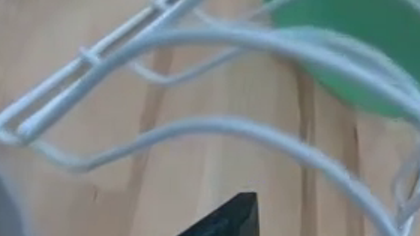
* **lens-to-point <128, 36> distance:** 0.34 m
* **distance from camera to point <78, 6>:** 0.33 m
* **depth at point <399, 48>:** 0.34 m
* **farther target (point <276, 165>, point <144, 227>):** point <276, 165>
